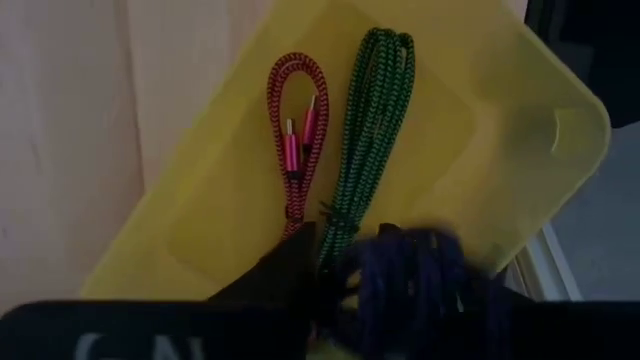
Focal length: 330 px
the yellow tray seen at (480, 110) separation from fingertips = 132 millimeters.
